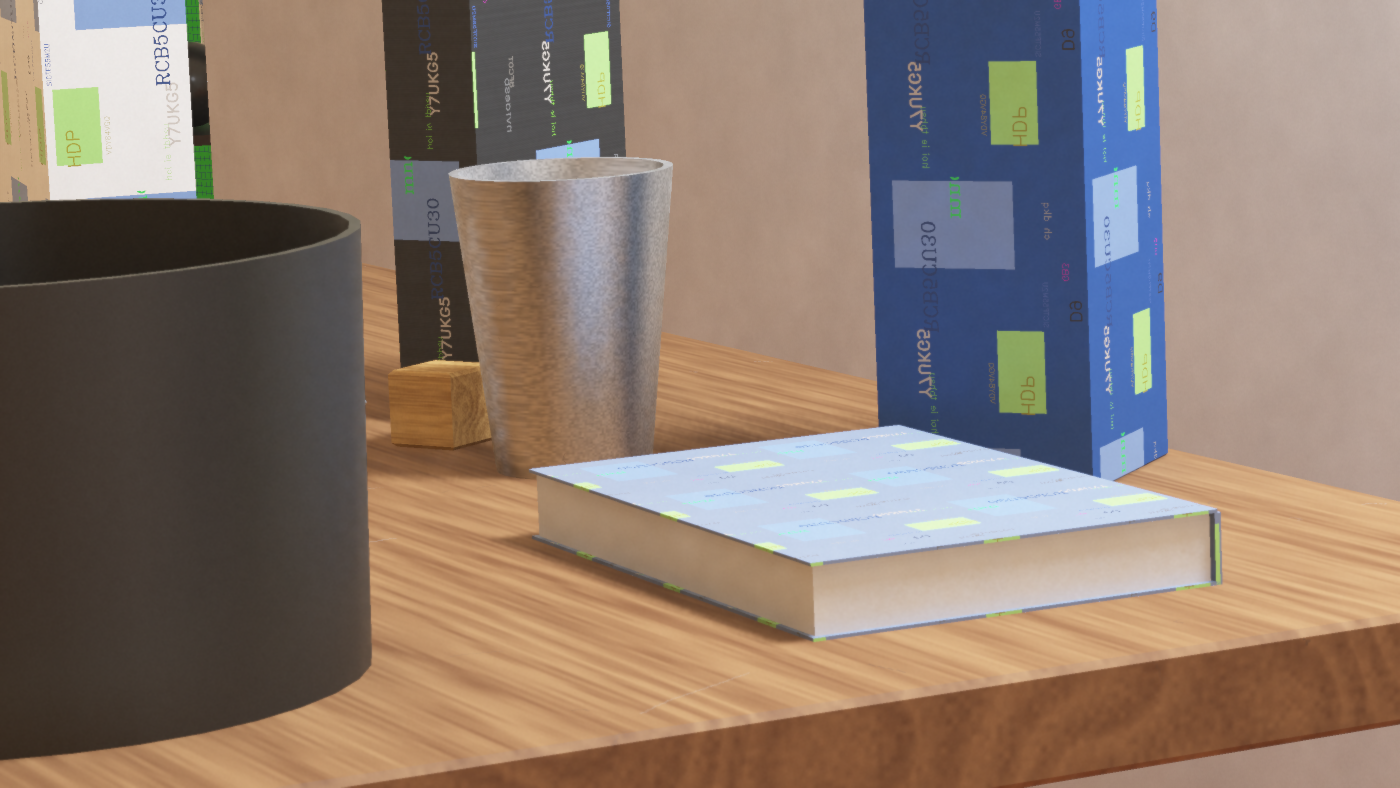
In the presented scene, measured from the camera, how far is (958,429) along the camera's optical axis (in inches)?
55.43

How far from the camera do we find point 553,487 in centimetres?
133.9

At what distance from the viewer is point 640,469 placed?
52.83 inches

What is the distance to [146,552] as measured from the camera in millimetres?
1096

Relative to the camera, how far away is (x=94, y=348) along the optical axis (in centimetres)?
108.2

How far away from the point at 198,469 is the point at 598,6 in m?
0.545

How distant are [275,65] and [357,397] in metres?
1.742

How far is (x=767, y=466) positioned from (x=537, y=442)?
0.449ft

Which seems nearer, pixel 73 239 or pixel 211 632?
pixel 211 632

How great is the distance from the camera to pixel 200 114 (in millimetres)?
3495

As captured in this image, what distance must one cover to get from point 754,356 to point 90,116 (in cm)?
34.4

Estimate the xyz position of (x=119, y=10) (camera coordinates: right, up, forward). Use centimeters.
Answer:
(-24.2, 16.0, 188.8)

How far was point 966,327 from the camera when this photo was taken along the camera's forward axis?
1401 mm

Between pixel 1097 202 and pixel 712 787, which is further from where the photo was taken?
pixel 1097 202

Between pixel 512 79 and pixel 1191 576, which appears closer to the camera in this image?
pixel 1191 576

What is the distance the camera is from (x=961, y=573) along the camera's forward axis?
47.59 inches

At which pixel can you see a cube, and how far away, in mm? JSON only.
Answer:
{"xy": [438, 406], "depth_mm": 1521}

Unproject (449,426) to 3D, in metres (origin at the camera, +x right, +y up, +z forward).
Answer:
(-0.084, -0.011, 1.520)
